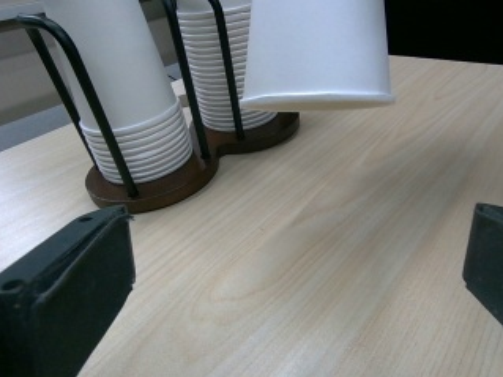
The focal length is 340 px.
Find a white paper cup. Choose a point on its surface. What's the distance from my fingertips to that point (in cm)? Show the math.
Where the fingertips would meet: pixel (300, 212), depth ≈ 11.4 cm
White paper cup: pixel (328, 32), depth ≈ 14.1 cm
Forward = object depth − fingertip depth = 14.1 − 11.4 = 2.7 cm
Right of the fingertips ≈ 1.4 cm
Down from the fingertips ≈ -7.2 cm
Straight-line distance = √(forward² + right² + down²) = √(2.7² + 1.4² + (-7.2)²) = 7.8 cm
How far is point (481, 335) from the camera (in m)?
0.15
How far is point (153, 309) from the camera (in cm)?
17.6
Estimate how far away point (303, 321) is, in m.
0.16
